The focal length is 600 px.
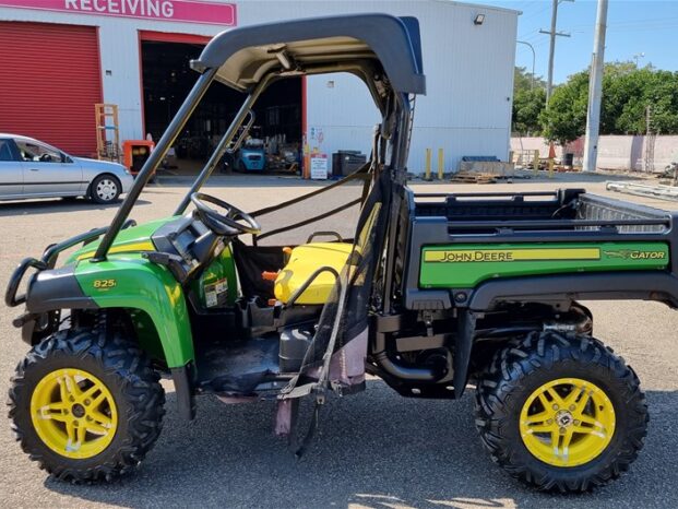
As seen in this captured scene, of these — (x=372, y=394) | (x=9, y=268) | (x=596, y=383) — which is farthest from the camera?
(x=9, y=268)

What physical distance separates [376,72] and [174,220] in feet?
4.85

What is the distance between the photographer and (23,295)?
3.17m

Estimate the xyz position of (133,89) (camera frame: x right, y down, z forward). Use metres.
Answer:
(-7.52, -6.07, 22.03)

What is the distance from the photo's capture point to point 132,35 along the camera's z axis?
21605mm

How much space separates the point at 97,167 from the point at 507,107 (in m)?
20.1

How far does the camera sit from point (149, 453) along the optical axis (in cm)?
335

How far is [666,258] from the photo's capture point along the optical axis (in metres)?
2.96

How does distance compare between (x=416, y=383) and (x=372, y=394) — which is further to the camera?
(x=372, y=394)

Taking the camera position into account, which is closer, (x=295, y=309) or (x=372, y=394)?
(x=295, y=309)

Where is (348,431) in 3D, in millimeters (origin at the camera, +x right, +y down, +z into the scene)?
(60, 1070, 3603)

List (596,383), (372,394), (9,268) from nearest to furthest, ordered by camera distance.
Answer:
(596,383), (372,394), (9,268)

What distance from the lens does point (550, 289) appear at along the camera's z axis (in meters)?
2.94

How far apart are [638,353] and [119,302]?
161 inches

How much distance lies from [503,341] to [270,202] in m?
12.2

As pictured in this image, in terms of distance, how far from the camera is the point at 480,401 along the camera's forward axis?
3002 mm

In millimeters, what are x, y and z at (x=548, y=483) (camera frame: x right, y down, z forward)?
(1036, 1130, 2939)

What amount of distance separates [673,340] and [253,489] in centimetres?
404

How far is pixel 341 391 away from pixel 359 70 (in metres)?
1.86

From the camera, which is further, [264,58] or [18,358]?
[18,358]

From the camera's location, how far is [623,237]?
2928 mm

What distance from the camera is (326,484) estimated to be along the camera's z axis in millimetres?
3054

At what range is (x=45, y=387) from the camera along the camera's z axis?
2.99 m
